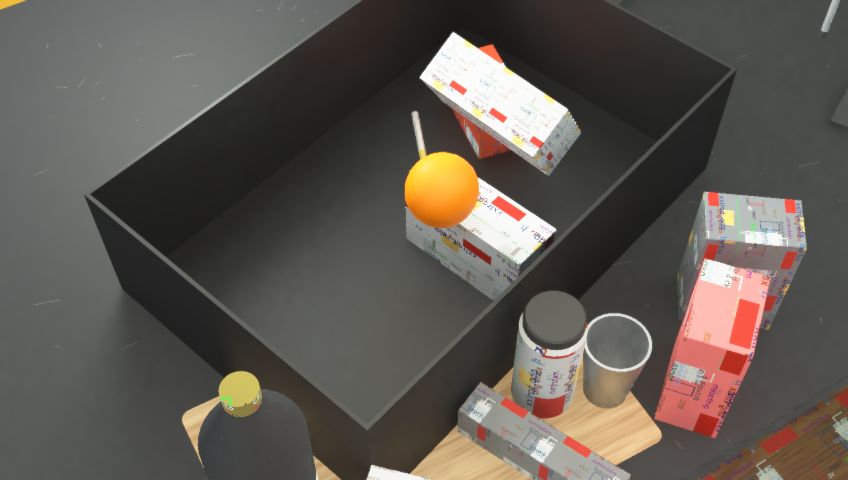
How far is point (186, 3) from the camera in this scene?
152.1cm

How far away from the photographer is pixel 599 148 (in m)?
1.34

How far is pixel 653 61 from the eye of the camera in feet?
4.16

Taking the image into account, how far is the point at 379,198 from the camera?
1.30m

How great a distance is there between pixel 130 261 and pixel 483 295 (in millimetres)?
389

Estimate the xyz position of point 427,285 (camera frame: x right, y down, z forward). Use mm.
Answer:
(4, 52, 1218)

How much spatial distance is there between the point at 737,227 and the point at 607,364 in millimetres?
200

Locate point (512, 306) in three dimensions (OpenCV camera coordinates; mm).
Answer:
(87, 65, 1042)

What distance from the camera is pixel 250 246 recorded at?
125.3cm

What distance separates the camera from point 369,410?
3.680 ft

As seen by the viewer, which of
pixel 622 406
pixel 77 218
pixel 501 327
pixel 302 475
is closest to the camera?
pixel 302 475

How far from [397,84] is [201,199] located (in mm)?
328

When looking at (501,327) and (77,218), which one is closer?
(501,327)

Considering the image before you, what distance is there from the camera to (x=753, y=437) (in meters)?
1.11

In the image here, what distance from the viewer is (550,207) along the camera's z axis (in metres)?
1.29

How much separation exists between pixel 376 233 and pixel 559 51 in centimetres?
34.9

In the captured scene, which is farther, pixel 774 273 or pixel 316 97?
pixel 316 97
